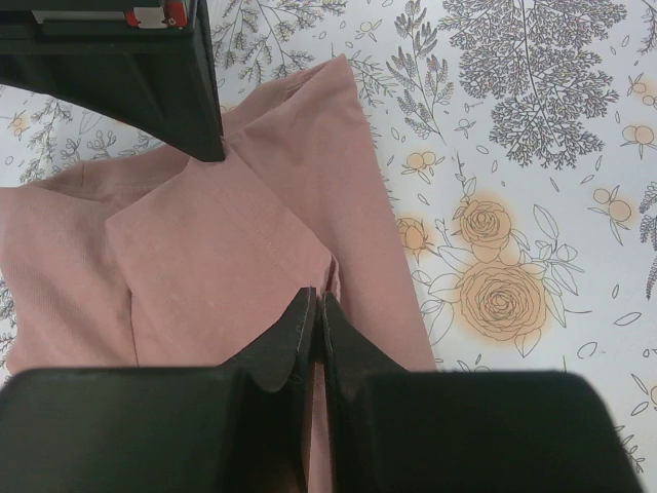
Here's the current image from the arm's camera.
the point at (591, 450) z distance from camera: 0.030 meters
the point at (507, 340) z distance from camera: 0.193 meters
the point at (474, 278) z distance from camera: 0.205 meters
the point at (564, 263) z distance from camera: 0.200 meters
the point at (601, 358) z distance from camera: 0.185 meters
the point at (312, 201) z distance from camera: 0.219 meters
